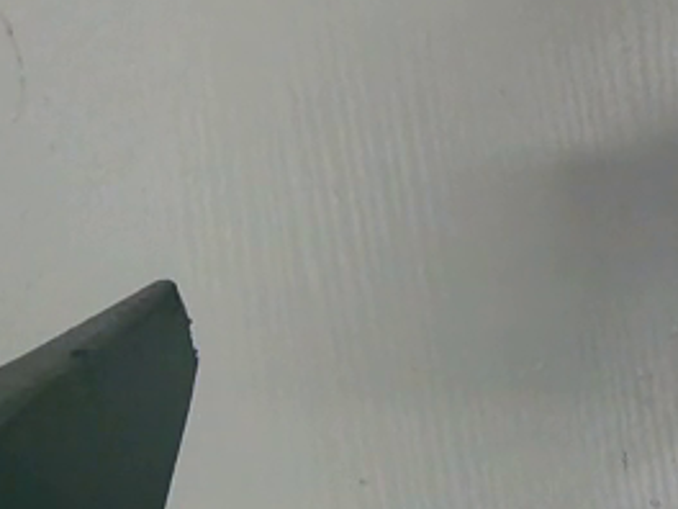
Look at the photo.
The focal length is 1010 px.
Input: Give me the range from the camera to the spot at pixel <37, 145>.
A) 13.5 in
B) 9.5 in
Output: A
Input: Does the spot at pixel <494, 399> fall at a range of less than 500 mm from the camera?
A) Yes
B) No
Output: A
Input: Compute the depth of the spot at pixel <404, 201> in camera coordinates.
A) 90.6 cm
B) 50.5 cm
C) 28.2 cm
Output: C
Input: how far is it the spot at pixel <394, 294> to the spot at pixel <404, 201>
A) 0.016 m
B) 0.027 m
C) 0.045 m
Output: B
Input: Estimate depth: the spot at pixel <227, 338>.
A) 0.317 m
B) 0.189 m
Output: A
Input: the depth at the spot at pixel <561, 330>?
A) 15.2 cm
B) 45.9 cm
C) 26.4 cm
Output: C
